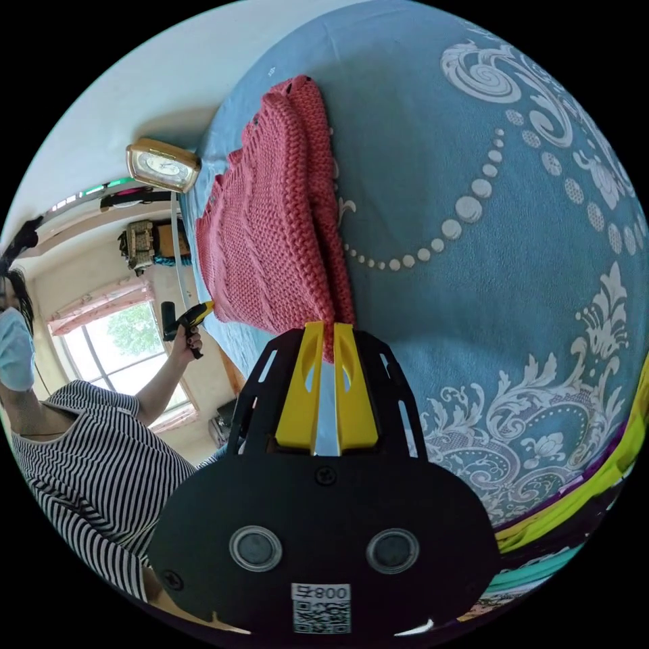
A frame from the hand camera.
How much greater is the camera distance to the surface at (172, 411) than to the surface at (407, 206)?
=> I'd say 317 cm.
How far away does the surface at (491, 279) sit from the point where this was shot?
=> It's roughly 12 cm from the lens.
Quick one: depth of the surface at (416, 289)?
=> Its depth is about 17 cm.
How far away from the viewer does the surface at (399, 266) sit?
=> Depth: 18 cm.
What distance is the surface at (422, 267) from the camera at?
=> The depth is 16 cm.
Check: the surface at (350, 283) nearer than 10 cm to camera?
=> No.
